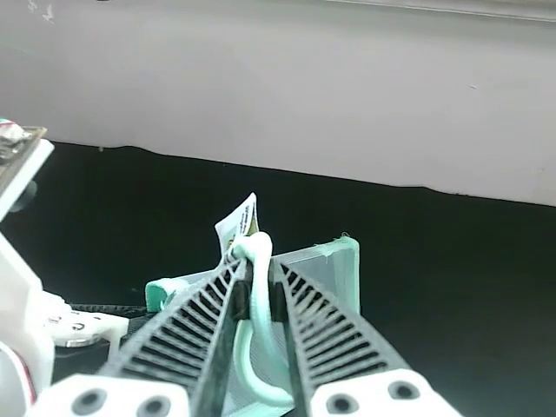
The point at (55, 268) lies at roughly 477 mm from the camera.
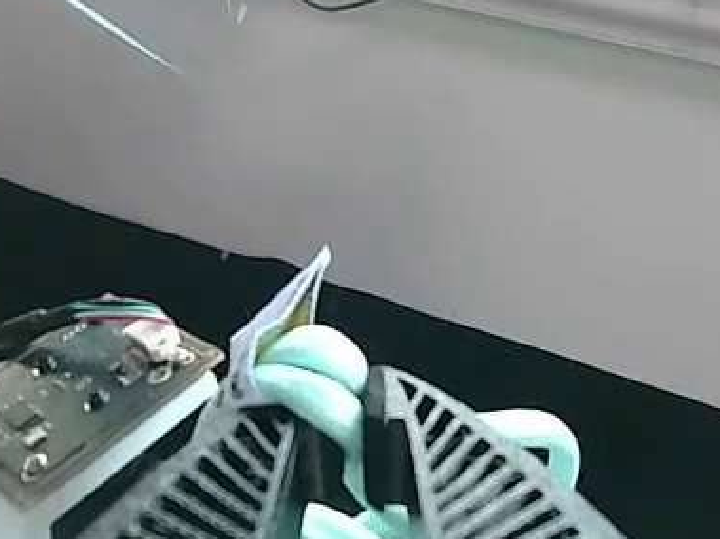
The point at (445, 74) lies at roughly 521 mm from the camera.
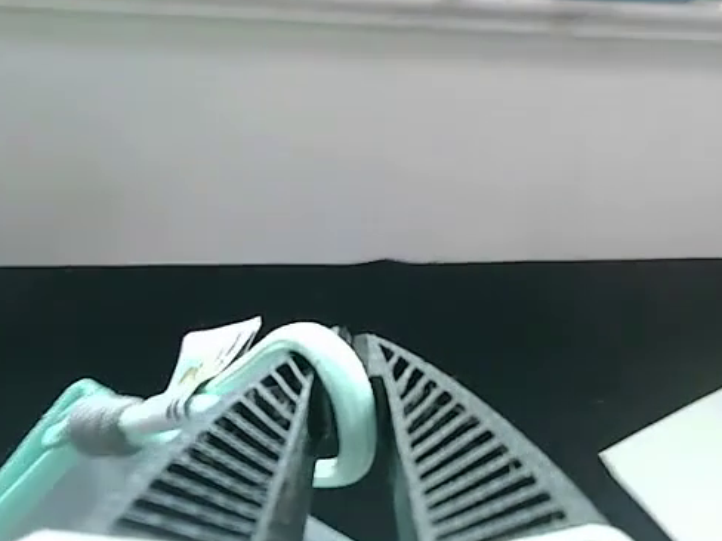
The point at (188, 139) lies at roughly 548 mm from the camera.
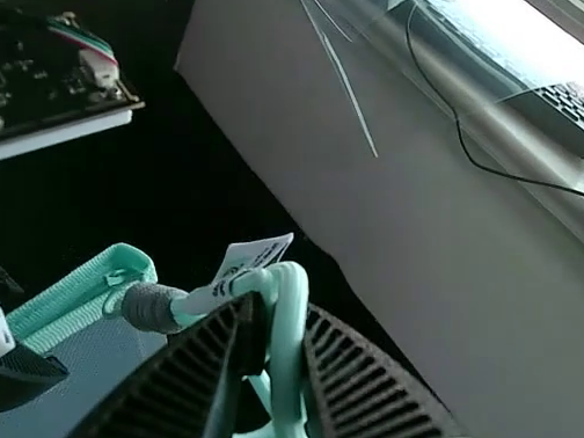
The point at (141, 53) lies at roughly 800 mm from the camera.
